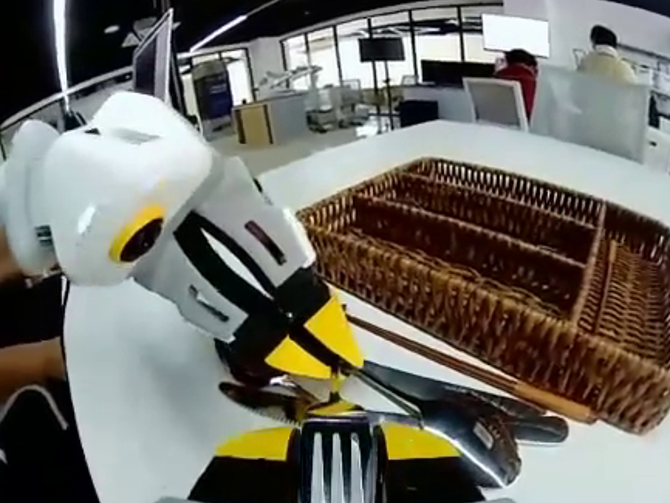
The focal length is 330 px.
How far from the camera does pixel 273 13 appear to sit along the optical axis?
456.0 centimetres

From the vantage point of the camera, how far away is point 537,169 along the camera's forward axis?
1.756 feet

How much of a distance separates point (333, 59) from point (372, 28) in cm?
92.1

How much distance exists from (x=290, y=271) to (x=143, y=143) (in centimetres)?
9.1

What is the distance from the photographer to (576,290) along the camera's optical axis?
20.0cm

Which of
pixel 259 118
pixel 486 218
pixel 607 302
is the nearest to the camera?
pixel 607 302

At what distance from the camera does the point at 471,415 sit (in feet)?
0.523

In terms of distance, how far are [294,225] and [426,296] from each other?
0.109 m

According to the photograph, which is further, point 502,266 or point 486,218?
point 486,218

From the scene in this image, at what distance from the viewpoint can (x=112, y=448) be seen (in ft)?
0.513

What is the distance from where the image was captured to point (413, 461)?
7.4 centimetres

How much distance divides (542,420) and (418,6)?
5.954 meters

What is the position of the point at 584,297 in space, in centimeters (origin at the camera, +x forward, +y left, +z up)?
(16.2, -15.8, -2.5)

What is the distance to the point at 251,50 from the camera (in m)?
5.349

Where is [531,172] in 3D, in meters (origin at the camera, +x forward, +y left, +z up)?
(0.519, -0.363, 0.154)

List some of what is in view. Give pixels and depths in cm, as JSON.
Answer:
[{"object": "fork", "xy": [338, 432], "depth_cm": 11.2}, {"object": "chopstick", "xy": [478, 373], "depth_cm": 18.6}, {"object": "wicker tray", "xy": [516, 284], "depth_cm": 24.2}]

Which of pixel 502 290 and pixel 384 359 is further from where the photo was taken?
pixel 502 290

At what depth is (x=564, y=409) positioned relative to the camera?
144mm
